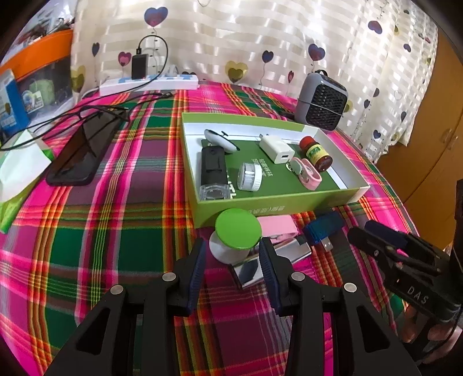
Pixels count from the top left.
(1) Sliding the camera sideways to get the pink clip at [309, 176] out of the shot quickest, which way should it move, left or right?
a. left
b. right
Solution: a. left
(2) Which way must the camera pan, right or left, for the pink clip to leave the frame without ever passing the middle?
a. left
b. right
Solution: a. left
